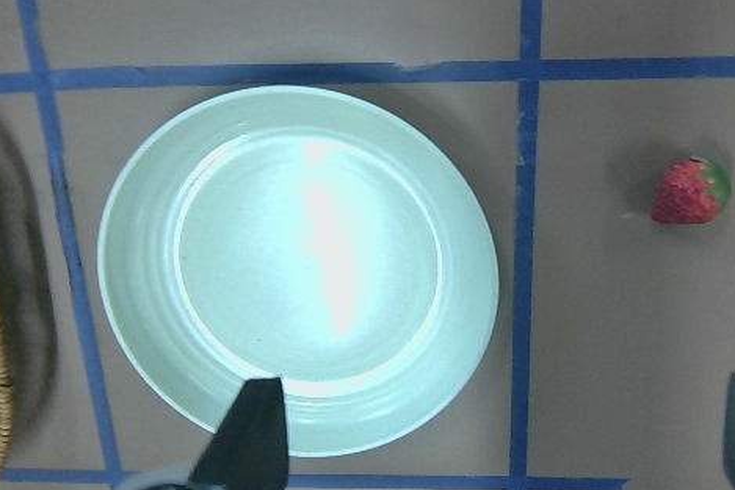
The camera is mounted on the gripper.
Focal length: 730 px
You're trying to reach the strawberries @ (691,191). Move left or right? Right
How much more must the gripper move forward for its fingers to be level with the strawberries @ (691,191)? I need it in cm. 18 centimetres
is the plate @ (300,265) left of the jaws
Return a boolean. True
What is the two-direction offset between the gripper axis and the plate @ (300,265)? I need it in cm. 9 centimetres to the left; 3 centimetres down
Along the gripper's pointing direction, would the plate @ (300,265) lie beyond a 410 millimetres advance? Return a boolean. False
